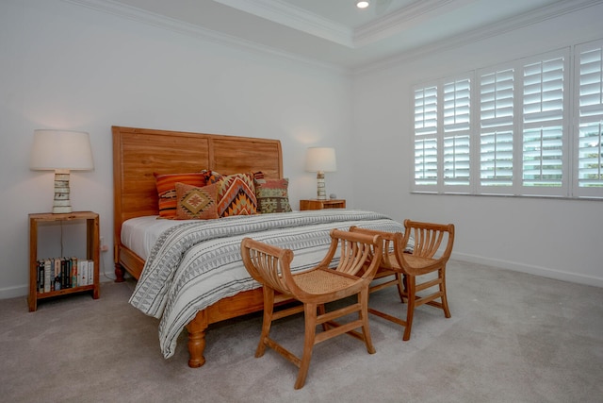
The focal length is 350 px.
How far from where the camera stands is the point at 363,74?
5195mm

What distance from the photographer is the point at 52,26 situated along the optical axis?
306cm

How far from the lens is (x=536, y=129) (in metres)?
3.46

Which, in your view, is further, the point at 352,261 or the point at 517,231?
the point at 517,231

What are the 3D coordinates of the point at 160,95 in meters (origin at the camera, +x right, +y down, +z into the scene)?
(-1.46, -1.09, 3.66)

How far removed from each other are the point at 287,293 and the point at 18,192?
2683 mm

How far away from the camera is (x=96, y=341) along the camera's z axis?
7.08 feet

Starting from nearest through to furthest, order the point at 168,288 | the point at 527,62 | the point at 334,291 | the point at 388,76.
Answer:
1. the point at 334,291
2. the point at 168,288
3. the point at 527,62
4. the point at 388,76

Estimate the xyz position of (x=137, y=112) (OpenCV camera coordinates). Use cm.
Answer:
(-164, -88, 353)

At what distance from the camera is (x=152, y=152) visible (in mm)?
3551

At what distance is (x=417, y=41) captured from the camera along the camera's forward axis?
4.15 m

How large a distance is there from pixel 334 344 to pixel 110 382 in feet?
3.88

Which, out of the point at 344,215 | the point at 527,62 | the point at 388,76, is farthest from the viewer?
the point at 388,76

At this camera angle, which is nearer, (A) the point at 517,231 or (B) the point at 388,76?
(A) the point at 517,231

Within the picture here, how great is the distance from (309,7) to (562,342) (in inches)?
141

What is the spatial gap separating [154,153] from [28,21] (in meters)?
1.44

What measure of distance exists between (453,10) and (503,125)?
1.26 metres

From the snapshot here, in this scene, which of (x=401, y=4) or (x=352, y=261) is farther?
(x=401, y=4)

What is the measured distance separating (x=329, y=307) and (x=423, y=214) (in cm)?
234

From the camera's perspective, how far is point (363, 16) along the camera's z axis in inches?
154

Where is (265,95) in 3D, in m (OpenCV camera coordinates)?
(-0.46, -1.33, 4.46)

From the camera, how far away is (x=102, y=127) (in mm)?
3334

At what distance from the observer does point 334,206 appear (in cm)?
471
